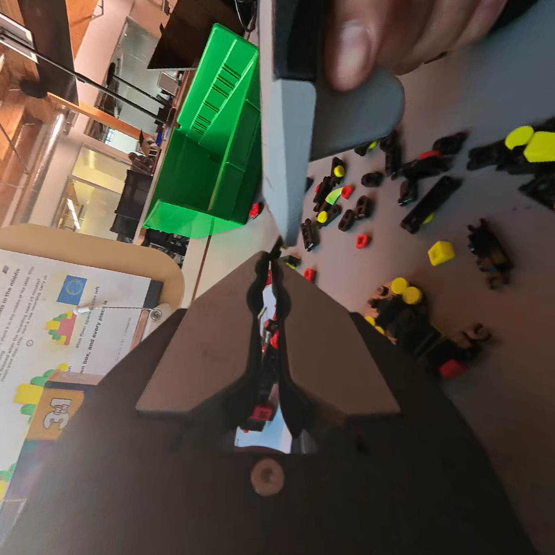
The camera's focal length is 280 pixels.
[INFO] the spot at pixel (385, 71) observed depth: 11.1cm
[INFO] the green bin at (216, 139) z distance from camera: 53.2cm
[INFO] range to the printed sheet at (30, 347): 28.3cm
[INFO] depth to the spot at pixel (444, 358): 10.5cm
[INFO] the spot at pixel (495, 31) depth estimate: 13.6cm
[INFO] the green bin at (216, 139) to the printed sheet at (30, 347) straight line: 44.1cm
[INFO] spatial distance the spot at pixel (376, 525) to the spot at pixel (391, 395): 2.9cm
